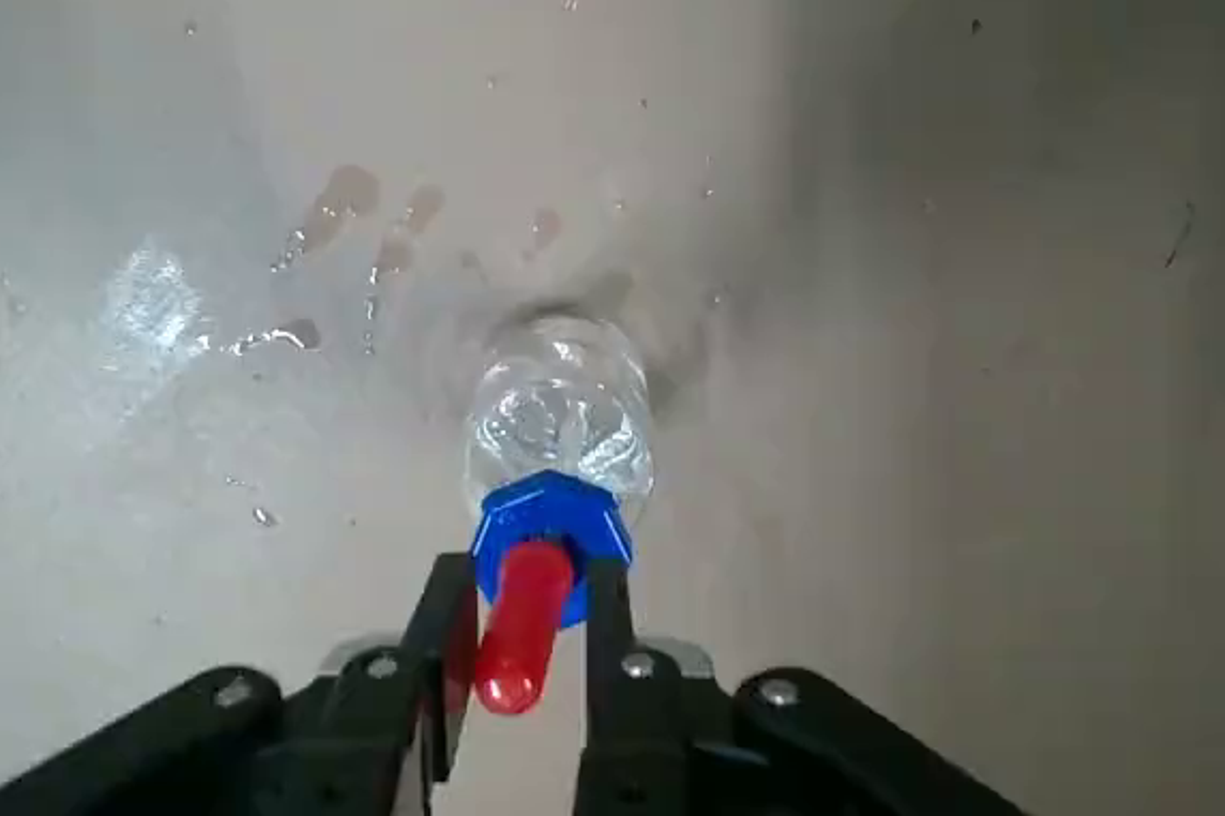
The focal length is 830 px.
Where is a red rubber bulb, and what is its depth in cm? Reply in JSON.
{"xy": [508, 667], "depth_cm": 14.3}
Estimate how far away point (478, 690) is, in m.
0.142
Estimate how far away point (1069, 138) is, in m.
0.258
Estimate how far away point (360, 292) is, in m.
0.276
